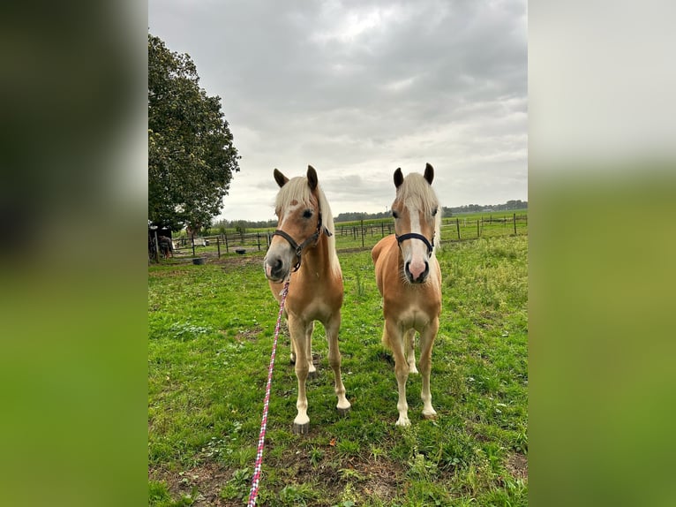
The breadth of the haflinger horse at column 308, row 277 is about 0.43 metres.
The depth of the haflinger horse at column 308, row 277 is 2.13 metres.
